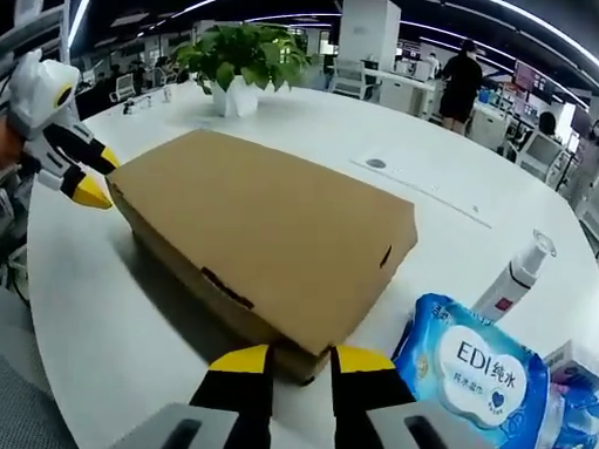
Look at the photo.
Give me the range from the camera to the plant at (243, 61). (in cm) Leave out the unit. 52.7
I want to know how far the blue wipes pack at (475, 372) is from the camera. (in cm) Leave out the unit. 12.9
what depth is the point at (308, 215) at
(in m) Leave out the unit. 0.171
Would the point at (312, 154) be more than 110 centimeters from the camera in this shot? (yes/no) No
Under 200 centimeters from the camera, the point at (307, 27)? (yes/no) No
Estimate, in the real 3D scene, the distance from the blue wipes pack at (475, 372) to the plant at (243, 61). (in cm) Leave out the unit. 72.5
